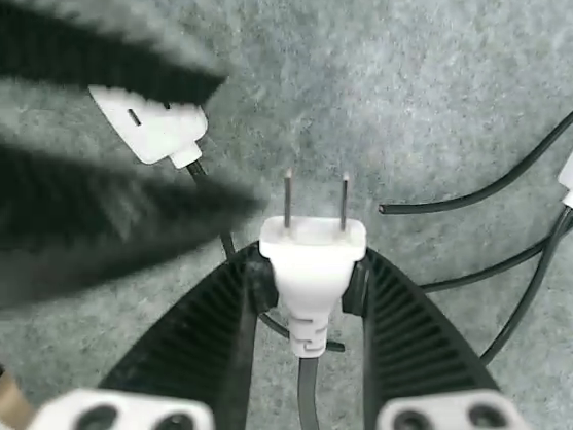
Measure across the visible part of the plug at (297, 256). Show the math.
Physical size ~ 2.5 cm
Opposite edges: (259, 240), (349, 278)
Apparent size = sqrt((349 - 259)**2 + (278 - 240)**2) = 98 px
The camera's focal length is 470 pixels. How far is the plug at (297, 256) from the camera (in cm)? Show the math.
Distance = focal length * physical size / apparent size = 470 * 2.5 / 98 = 12.0 cm
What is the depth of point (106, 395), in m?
0.074
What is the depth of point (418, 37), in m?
0.210
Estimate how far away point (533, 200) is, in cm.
24.9
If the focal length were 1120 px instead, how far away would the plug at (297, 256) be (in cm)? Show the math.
Distance = focal length * physical size / apparent size = 1120 * 2.5 / 98 = 28.6 cm
